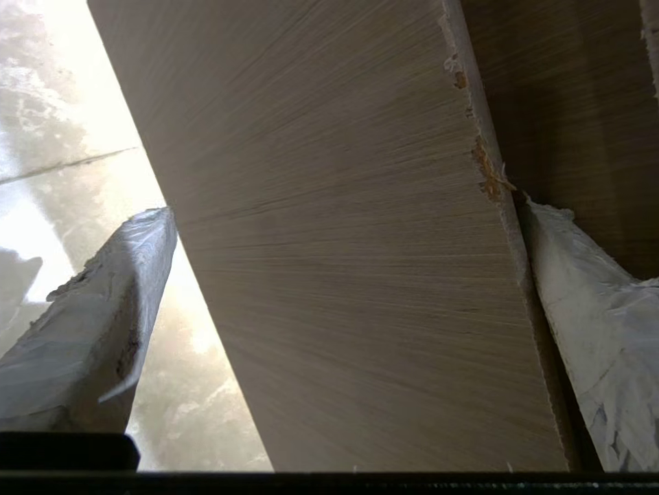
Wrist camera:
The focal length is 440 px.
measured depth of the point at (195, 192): 23.2 centimeters.
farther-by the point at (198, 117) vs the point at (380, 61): 8.4 centimeters.
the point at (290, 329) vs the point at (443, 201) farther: The point at (290, 329).
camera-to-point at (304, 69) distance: 14.1 centimeters.
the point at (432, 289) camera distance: 13.3 centimeters.
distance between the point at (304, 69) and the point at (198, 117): 8.2 centimeters.
